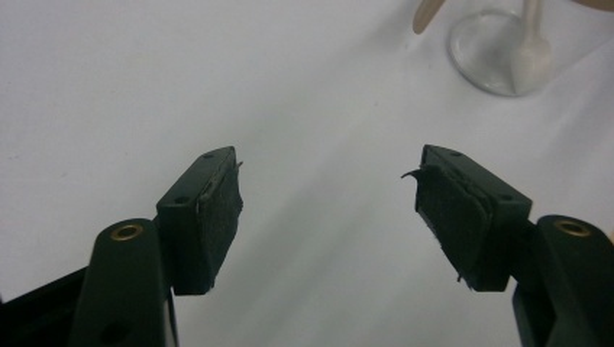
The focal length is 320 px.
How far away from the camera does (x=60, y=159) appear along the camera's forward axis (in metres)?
0.186

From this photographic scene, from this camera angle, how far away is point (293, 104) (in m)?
0.207

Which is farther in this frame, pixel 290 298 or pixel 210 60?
pixel 210 60

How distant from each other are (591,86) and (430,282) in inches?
7.60

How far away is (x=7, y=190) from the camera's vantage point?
0.179 metres

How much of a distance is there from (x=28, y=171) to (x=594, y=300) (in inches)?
9.80

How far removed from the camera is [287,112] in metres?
0.206

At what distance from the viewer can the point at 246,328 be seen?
0.164 m

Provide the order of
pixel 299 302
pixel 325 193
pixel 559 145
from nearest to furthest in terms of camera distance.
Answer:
pixel 299 302
pixel 325 193
pixel 559 145

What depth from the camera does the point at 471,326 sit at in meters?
0.172

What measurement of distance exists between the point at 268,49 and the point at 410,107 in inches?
4.17

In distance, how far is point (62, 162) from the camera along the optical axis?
0.186m

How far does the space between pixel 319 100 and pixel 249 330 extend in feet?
0.472

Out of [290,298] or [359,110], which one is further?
[359,110]

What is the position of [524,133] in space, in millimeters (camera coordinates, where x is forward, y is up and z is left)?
(212, 27, -148)

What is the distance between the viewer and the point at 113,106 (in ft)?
0.653

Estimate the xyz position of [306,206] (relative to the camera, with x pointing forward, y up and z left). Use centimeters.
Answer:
(18.7, -1.9, 0.1)

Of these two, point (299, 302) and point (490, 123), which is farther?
point (490, 123)

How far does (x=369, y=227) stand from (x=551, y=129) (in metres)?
0.148

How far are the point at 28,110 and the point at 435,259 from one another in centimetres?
26.4

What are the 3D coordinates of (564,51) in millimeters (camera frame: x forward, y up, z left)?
(236, 93, -194)

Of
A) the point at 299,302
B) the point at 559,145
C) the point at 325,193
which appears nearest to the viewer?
the point at 299,302

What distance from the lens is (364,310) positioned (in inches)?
6.72
